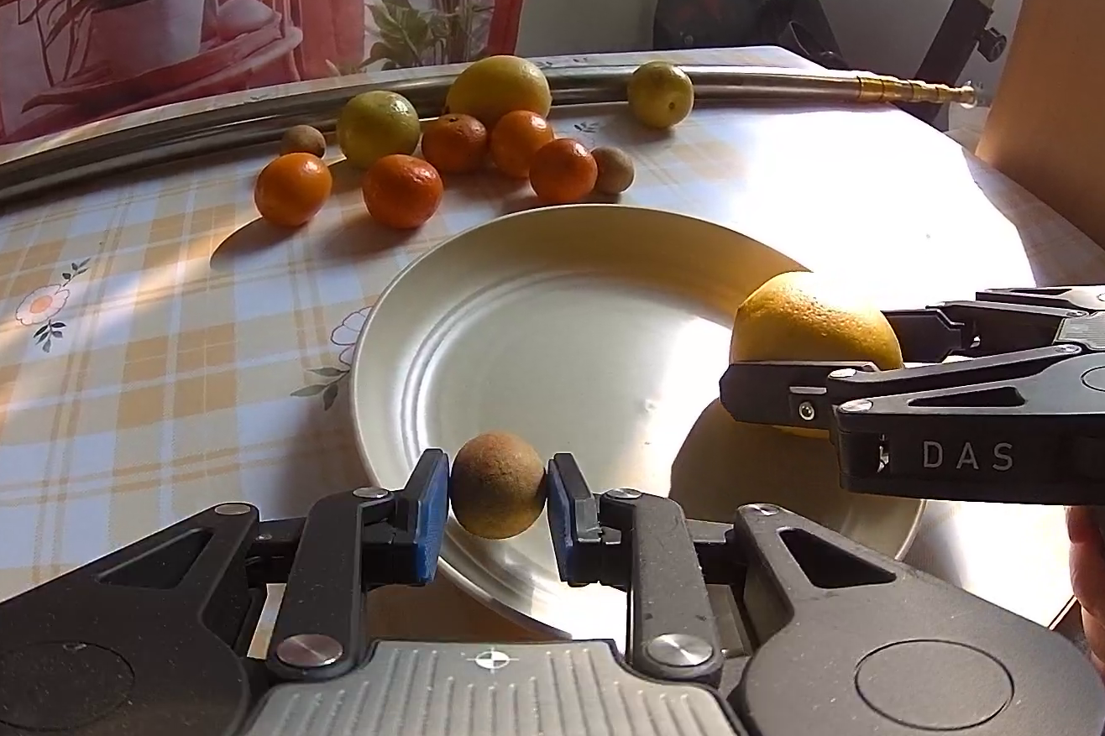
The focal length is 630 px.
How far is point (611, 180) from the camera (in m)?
0.327
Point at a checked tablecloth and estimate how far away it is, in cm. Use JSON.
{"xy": [85, 354], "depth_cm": 22.8}
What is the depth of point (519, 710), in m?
0.052
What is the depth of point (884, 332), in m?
0.177
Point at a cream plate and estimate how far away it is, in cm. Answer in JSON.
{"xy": [539, 327], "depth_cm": 24.2}
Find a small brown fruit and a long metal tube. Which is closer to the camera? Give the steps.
Small brown fruit: at (496, 484), depth ~ 13.6 cm
Long metal tube: at (85, 152), depth ~ 32.9 cm
Comparison: 13.6 < 32.9
Answer: small brown fruit
